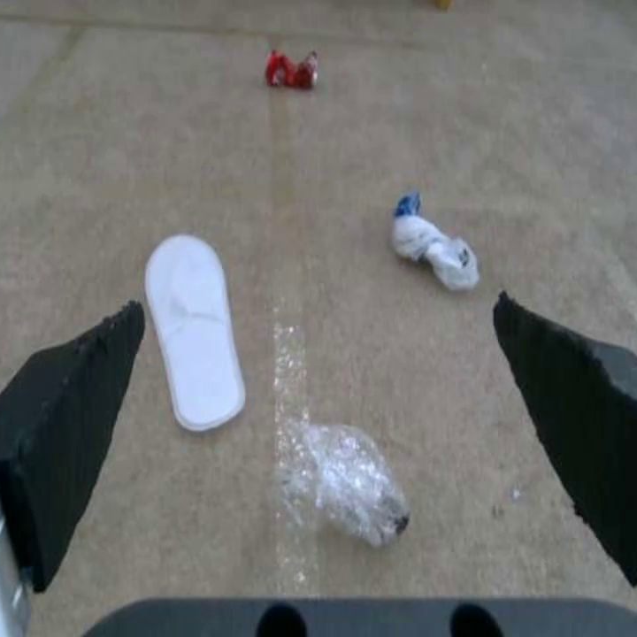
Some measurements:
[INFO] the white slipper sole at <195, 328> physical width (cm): 9.8
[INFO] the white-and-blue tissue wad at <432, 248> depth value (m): 0.644
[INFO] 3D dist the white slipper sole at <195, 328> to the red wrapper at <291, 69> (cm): 63.0
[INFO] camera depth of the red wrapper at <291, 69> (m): 0.998
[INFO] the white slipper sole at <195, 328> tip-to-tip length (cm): 27.7
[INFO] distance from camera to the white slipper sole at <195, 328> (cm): 57.4
